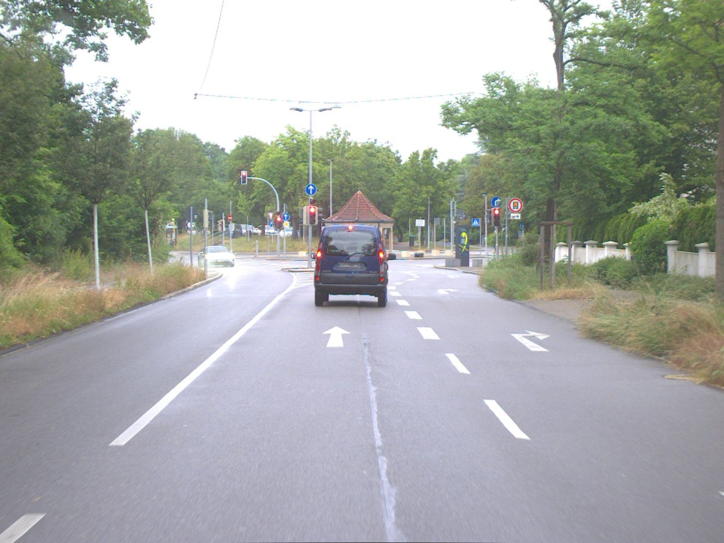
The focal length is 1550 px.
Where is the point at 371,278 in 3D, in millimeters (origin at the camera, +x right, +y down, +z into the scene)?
(214, 147, 33887)

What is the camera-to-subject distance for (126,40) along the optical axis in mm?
36998

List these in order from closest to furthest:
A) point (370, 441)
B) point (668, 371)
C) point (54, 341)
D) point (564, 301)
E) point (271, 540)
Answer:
point (271, 540) → point (370, 441) → point (668, 371) → point (54, 341) → point (564, 301)

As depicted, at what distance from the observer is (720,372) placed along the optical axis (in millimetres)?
17606

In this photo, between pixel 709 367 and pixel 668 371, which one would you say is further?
pixel 668 371

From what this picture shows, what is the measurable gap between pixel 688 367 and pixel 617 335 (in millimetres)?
4861

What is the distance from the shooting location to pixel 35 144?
2468 centimetres

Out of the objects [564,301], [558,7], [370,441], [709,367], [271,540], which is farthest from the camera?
[558,7]

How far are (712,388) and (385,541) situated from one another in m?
10.2

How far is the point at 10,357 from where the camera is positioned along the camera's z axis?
21.8m

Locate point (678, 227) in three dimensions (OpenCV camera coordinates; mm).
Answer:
(9605, -1312, 46958)

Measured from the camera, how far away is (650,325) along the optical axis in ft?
78.9

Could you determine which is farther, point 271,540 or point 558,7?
point 558,7

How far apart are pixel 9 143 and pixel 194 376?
753 cm

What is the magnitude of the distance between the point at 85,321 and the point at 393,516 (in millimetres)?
20056

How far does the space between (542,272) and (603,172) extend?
6070mm

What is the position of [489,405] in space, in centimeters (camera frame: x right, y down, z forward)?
(126, 131, 1532)

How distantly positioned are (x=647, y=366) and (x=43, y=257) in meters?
35.0

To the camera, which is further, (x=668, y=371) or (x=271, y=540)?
(x=668, y=371)

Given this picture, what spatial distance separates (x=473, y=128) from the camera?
147 feet

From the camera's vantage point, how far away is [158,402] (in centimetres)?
1540

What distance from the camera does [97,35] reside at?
127 ft

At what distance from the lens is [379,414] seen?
14387mm
